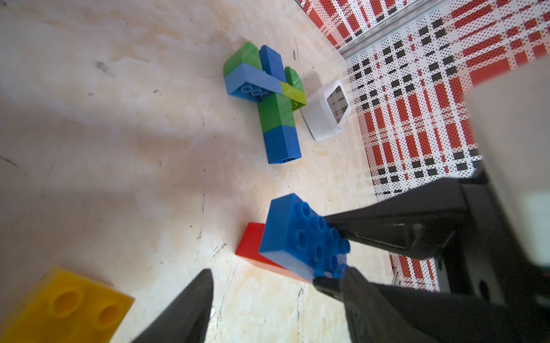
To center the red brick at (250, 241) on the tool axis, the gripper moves 1 inch to the left and 2 inches down.
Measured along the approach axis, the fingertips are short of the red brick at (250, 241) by 3 inches.
